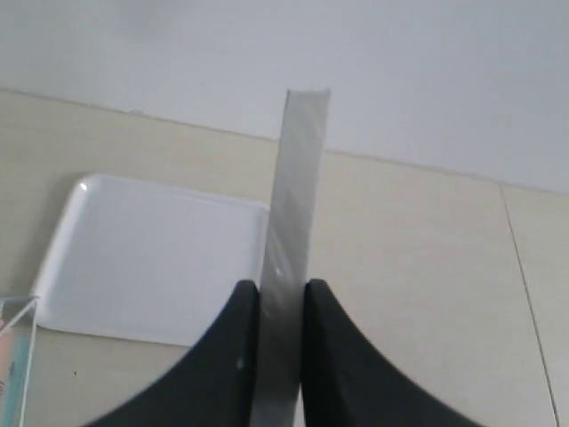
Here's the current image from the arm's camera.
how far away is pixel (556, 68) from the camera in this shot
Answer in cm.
51.5 centimetres
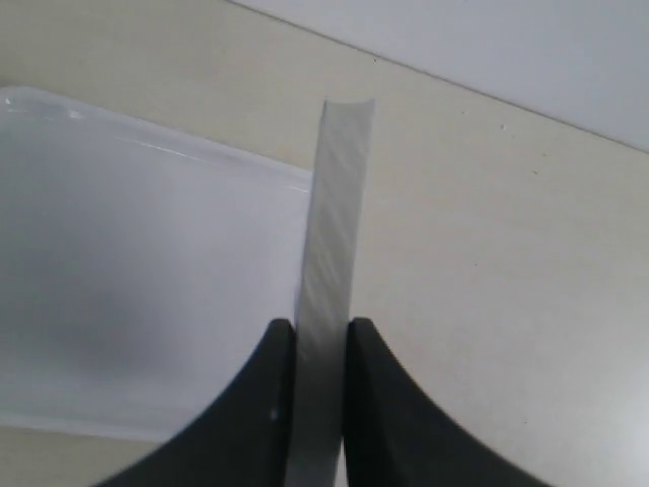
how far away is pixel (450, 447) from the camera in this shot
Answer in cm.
6.8 centimetres
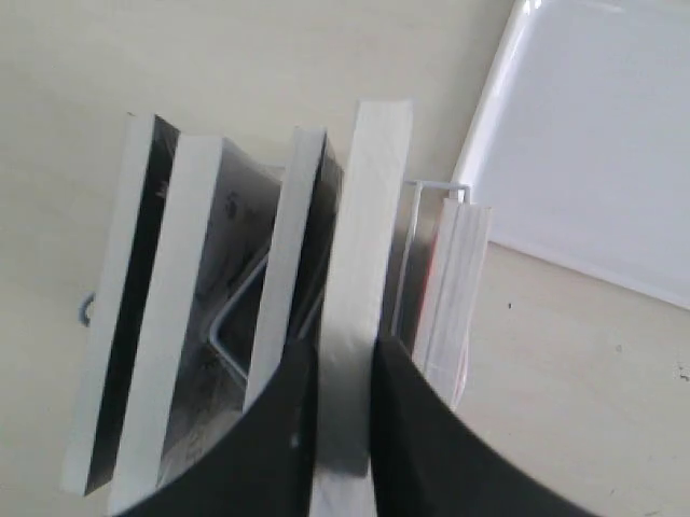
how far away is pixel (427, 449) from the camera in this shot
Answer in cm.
7.5 centimetres
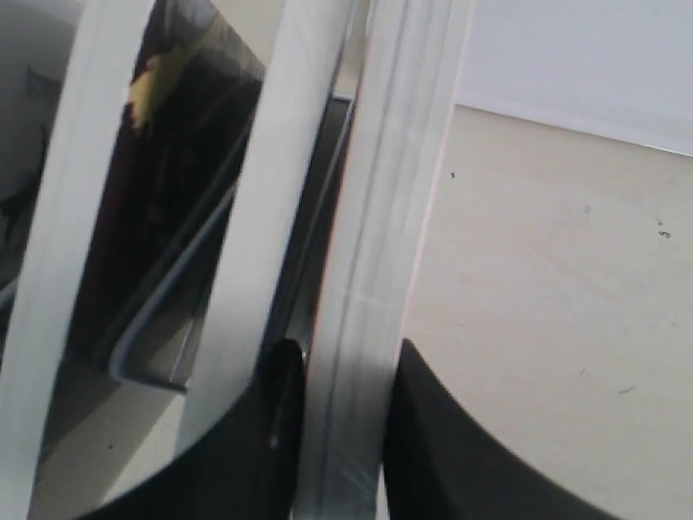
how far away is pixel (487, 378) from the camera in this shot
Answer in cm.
32.2 centimetres
